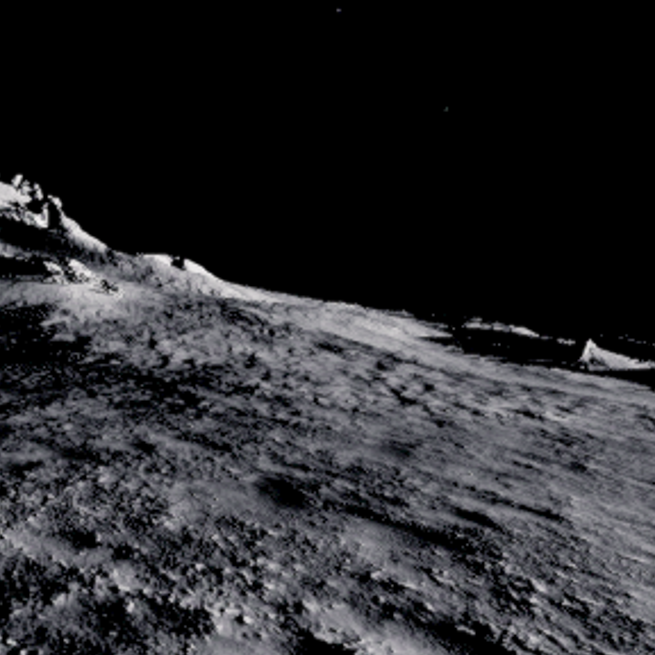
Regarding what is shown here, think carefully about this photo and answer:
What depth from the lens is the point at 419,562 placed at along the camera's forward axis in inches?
229

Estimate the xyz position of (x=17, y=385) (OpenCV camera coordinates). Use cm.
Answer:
(-659, 126, 1469)

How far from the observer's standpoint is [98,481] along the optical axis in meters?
7.03

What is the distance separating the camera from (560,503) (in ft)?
29.5

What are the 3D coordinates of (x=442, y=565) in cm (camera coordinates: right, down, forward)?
(87, 188, 584)

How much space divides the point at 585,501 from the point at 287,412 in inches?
243

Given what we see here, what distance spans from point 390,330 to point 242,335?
2784cm

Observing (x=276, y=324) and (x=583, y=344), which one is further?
(x=583, y=344)

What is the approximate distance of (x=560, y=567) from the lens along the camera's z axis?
6249 mm

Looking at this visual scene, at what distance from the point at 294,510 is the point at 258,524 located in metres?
0.70

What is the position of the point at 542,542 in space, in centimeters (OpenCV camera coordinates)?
(194, 200, 699)

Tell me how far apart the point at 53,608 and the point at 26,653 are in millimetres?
580

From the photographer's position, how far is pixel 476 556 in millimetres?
6235

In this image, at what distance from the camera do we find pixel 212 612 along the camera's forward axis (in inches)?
165

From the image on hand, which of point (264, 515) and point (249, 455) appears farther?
point (249, 455)

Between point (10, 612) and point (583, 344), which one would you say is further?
point (583, 344)

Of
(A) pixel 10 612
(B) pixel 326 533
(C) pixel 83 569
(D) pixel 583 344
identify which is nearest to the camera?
(A) pixel 10 612

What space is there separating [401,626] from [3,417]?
25.6 ft

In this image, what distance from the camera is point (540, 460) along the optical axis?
12254 mm

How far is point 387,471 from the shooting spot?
950 cm

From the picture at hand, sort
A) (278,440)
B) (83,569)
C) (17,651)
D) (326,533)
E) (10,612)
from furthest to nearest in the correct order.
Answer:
1. (278,440)
2. (326,533)
3. (83,569)
4. (10,612)
5. (17,651)

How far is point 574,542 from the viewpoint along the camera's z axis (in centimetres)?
715

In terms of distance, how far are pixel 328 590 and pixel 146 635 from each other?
1.50 metres
